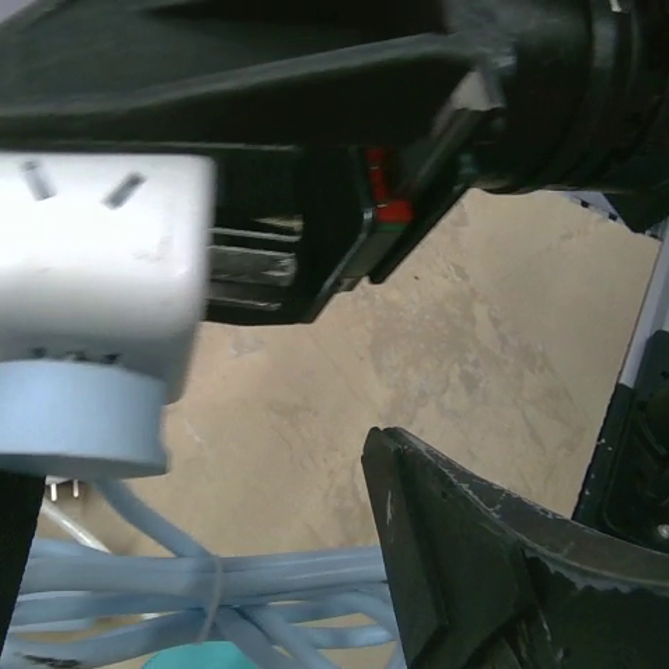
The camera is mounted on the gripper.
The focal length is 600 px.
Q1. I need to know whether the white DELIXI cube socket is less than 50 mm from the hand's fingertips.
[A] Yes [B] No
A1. [B] No

